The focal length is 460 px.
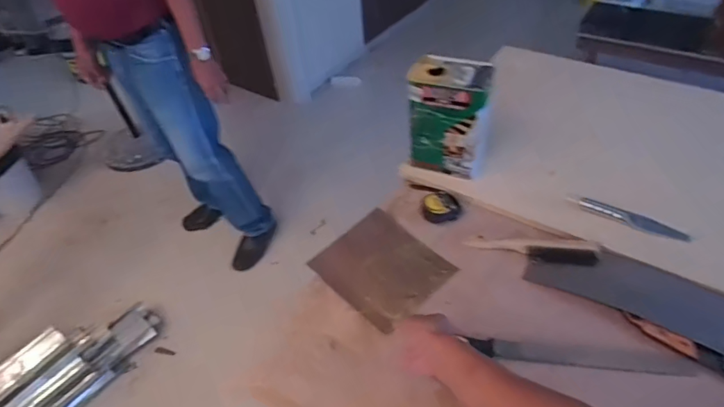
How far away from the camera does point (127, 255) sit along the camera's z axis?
2.128 metres

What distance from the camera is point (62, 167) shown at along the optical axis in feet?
7.896

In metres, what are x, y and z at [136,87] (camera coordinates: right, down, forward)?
(-0.732, -0.378, 1.480)

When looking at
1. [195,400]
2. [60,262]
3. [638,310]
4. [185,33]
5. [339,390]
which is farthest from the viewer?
[60,262]

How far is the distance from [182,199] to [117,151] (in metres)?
0.529

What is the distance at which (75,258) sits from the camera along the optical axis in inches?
81.70

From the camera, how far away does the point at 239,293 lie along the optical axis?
1655 mm

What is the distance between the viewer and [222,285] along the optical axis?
1.763 metres

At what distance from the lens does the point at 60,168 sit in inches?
94.63

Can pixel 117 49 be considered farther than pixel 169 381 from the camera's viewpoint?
No

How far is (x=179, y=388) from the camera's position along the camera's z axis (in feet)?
5.058

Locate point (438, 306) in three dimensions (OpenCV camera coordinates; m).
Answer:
(0.136, 0.184, 0.813)

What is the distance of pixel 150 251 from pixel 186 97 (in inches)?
39.34

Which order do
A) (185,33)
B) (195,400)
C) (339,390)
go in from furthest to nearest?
(195,400), (185,33), (339,390)

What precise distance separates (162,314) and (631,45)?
2293 mm

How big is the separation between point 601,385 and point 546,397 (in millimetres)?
340

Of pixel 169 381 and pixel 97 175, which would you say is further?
pixel 97 175

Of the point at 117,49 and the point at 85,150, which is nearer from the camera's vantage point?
the point at 117,49

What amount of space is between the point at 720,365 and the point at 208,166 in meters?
1.483

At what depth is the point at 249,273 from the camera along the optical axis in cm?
176.9

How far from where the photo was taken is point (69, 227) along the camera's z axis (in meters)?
2.130

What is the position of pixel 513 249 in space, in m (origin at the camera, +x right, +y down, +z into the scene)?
(0.294, 0.090, 0.888)

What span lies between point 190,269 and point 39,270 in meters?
0.652
